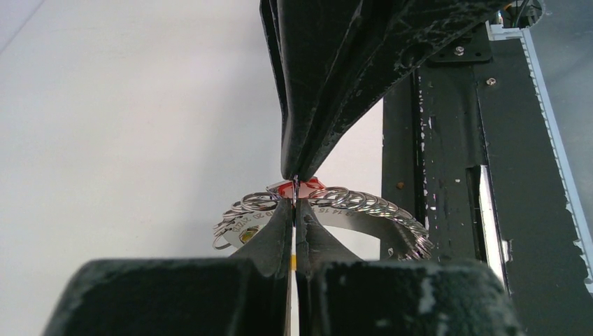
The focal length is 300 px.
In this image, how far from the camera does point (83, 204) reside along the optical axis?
1.187ft

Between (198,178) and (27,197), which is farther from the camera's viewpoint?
(27,197)

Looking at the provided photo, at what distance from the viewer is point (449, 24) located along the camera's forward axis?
70 mm

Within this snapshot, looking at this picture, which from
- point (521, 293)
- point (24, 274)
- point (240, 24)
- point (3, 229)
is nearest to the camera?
point (521, 293)

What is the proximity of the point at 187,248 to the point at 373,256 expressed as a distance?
0.187 m

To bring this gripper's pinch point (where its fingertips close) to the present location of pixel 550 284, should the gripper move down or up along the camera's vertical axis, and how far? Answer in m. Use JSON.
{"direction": "down", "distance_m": 0.072}

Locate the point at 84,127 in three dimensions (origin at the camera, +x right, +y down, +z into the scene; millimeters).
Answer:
(-305, -62, 426)

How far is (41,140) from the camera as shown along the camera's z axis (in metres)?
0.429

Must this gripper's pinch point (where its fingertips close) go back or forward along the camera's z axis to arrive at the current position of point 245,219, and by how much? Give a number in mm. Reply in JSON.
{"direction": "forward", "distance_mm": 25}

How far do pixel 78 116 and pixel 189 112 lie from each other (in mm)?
180

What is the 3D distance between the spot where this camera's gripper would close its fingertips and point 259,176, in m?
0.192

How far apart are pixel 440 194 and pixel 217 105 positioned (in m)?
0.289

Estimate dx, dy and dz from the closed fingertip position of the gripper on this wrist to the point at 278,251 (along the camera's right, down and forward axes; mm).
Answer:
(-3, 5, -67)

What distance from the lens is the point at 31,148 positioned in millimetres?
424

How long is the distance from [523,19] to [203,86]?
421 mm

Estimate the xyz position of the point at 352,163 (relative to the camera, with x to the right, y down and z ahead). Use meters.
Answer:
(0.057, -0.007, 0.323)

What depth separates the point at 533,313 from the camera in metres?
0.229

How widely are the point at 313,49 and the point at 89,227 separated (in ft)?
1.225

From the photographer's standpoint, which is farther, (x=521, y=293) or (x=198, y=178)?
(x=198, y=178)

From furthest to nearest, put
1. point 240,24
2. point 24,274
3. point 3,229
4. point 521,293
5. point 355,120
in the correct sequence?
point 240,24 > point 3,229 > point 24,274 > point 521,293 > point 355,120

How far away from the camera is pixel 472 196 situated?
11.04 inches

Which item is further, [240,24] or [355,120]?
[240,24]

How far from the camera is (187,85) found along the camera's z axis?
1.404 feet

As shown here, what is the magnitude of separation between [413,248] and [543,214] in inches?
6.81

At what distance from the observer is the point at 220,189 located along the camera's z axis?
0.337 meters

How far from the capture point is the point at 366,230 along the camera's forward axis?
175 mm

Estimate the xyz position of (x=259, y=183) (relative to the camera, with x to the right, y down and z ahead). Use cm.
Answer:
(-4.4, 1.4, 33.2)
